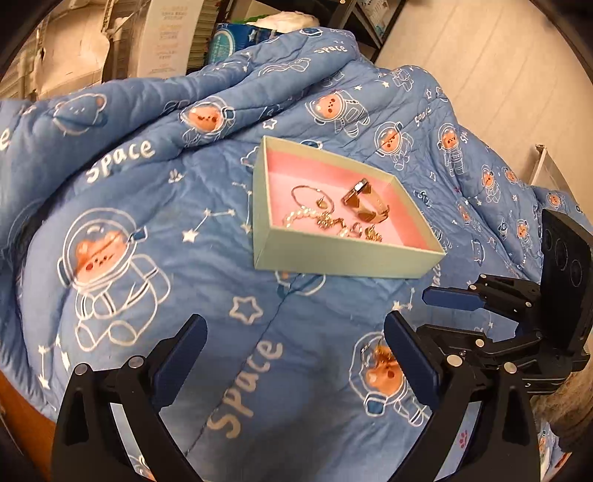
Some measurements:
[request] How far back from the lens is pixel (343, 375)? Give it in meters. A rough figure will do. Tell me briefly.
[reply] The camera sees pixel (343, 375) at a depth of 0.14 meters.
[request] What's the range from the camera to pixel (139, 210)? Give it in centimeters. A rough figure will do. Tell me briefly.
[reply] The distance between the lens and pixel (139, 210) is 15 centimeters.
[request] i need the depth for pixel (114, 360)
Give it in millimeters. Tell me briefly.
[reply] From where the picture was taken, pixel (114, 360) is about 89 millimeters away.
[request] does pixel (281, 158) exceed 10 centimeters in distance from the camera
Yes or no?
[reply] yes
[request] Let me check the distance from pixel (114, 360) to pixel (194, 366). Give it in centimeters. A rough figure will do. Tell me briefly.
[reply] distance from pixel (114, 360) to pixel (194, 366) is roughly 5 centimeters
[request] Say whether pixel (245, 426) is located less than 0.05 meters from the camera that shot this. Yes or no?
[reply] no
